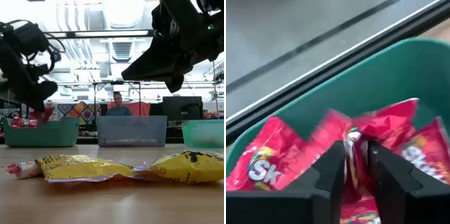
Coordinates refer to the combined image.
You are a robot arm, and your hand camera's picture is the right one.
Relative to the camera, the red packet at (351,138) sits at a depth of 99mm.
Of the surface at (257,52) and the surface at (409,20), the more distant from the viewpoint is the surface at (257,52).
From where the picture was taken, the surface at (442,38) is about 264mm away.
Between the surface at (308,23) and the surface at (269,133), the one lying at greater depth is the surface at (308,23).
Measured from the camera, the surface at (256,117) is 244mm away.
